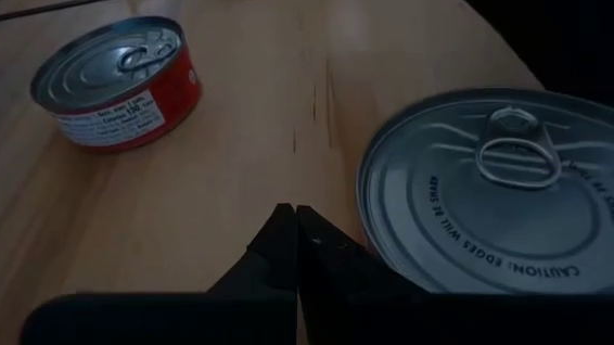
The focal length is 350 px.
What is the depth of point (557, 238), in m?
0.086
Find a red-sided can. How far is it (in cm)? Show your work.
Position in the image: (119, 84)
Edge pixels: (51, 112), (190, 60)
Apparent size = sqrt((190 - 51)**2 + (112 - 60)**2) = 148 px
Actual size ~ 7.2 cm
Depth = focal length * actual size / apparent size = 350 * 7.2 / 148 = 17.0 cm
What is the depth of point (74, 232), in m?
0.152
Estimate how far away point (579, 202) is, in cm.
8.9
